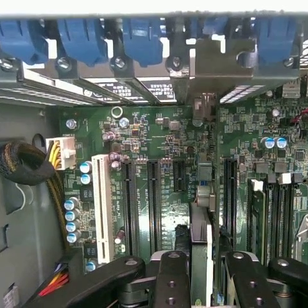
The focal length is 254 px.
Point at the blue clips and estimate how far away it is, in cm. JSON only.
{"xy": [81, 38], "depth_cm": 7.7}
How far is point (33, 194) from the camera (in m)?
0.177
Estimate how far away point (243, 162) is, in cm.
20.6
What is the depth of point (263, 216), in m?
0.180
